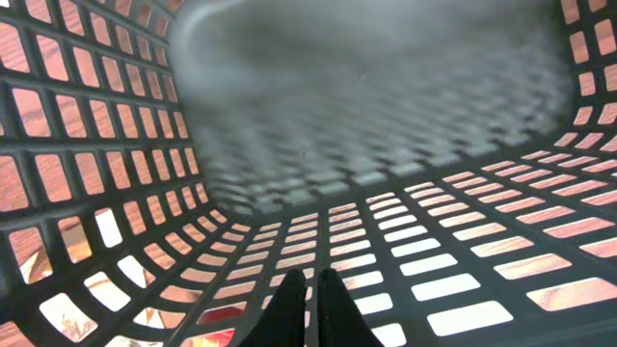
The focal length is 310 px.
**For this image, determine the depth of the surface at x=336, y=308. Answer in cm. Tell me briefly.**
The depth is 7 centimetres.

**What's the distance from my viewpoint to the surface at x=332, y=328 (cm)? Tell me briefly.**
The depth is 6 centimetres.

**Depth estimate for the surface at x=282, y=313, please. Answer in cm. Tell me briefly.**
7 centimetres from the camera.

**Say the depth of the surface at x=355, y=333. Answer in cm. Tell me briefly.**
6 centimetres.

